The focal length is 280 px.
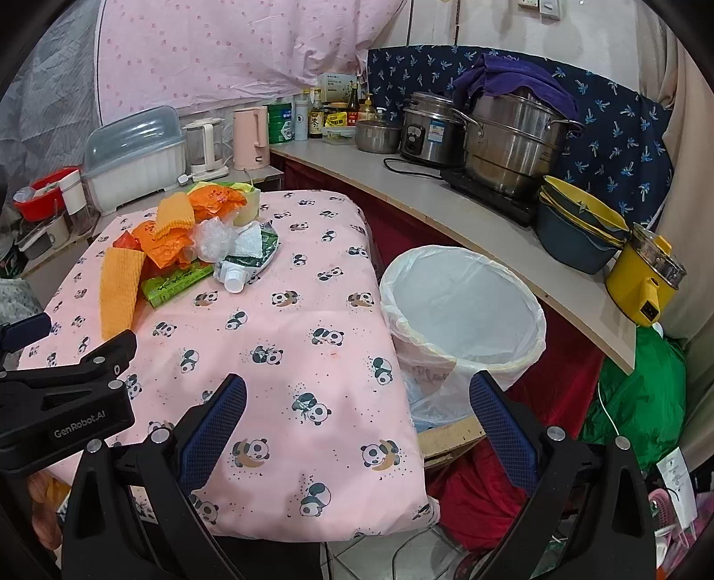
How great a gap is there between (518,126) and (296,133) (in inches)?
36.52

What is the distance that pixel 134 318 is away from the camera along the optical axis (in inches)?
11.91

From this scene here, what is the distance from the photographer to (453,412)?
34.1 centimetres

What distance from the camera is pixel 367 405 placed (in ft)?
0.840

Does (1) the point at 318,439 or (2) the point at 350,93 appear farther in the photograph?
(2) the point at 350,93

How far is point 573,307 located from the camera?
363 millimetres

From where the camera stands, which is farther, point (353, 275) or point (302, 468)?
point (353, 275)

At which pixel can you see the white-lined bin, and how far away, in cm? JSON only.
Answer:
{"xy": [464, 308], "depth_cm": 50.6}

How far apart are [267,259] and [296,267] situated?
46 mm

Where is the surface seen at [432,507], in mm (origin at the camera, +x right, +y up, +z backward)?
(76, -216, -220)

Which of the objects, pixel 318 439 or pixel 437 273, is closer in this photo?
pixel 318 439

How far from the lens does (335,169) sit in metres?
0.730

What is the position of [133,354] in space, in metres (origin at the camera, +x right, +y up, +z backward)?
(-0.137, -0.033, -0.124)

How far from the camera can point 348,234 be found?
48.6 centimetres

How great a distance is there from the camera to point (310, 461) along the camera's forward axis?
8.23 inches

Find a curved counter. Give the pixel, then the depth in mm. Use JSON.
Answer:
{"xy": [446, 210], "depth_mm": 564}

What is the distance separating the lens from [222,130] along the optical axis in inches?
32.48

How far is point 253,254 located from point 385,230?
0.463 metres

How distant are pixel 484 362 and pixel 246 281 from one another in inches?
16.90
